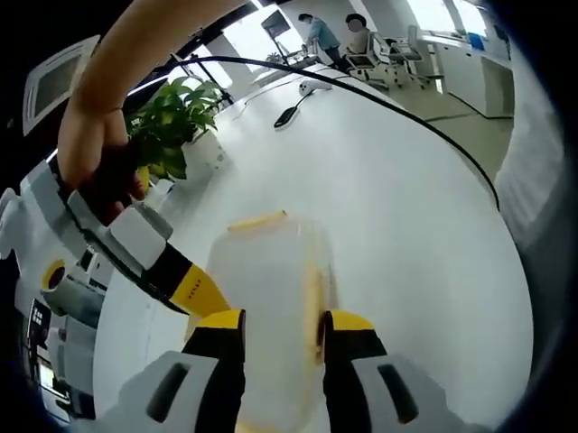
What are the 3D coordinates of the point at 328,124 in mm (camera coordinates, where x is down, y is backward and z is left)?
(-216, -370, -94)

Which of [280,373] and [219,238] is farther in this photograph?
[219,238]

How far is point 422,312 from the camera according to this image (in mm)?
121

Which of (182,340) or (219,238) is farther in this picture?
(219,238)

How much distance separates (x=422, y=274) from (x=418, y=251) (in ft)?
0.081

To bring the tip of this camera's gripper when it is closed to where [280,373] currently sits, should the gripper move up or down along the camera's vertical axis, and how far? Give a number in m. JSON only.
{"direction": "down", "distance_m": 0.095}

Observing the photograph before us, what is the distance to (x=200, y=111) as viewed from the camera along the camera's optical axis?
0.412 meters

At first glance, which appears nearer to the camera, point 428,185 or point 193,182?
point 428,185

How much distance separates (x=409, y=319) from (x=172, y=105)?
54.4 centimetres

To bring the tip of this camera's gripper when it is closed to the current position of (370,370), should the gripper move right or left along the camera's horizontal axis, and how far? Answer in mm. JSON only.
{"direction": "right", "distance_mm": 35}

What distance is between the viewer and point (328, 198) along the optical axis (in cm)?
24.9

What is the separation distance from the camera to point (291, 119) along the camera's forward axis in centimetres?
48.0

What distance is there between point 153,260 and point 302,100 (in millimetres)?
665

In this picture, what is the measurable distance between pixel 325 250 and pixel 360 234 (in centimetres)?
4.3

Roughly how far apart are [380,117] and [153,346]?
62.5cm

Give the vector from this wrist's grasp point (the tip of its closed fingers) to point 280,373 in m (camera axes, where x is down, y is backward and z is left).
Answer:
(0.096, -0.020, 0.002)

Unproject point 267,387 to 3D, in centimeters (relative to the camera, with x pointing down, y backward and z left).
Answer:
(16.4, -13.9, 1.7)

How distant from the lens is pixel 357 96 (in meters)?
0.404

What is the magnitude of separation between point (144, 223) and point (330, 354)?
10.8 centimetres

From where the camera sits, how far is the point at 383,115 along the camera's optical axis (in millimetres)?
305

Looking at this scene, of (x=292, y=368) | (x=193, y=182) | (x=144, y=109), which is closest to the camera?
(x=292, y=368)

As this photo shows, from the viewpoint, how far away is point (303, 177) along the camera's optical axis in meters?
0.299

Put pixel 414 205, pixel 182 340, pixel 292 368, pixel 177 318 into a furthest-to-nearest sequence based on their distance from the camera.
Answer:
pixel 177 318, pixel 182 340, pixel 414 205, pixel 292 368

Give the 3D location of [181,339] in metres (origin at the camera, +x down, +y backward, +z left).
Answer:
(0.177, -0.221, 0.159)

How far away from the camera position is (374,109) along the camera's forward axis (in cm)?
33.0

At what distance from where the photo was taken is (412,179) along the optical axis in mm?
199

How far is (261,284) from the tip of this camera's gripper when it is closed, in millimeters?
96
